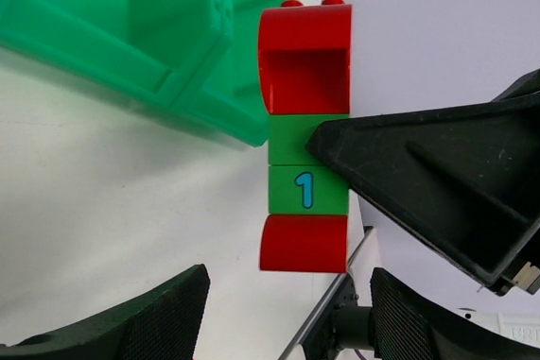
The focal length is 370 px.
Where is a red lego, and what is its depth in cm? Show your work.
Pixel: (304, 42)
Edges: (258, 57), (349, 57)
Span in pixels = 349 - 258 = 91 px
Real span ~ 3.0 cm
Distance from the camera = focal length * real span / span in pixels = 370 * 3.0 / 91 = 12.2 cm
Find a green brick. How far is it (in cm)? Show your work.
Pixel: (301, 189)
Edges: (270, 190), (347, 190)
Span in pixels = 347 - 270 = 77 px
Real span ~ 2.8 cm
Distance from the camera = focal length * real span / span in pixels = 370 * 2.8 / 77 = 13.5 cm
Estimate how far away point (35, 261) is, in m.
0.204
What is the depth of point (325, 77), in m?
0.125
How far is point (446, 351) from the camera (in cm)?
7.3
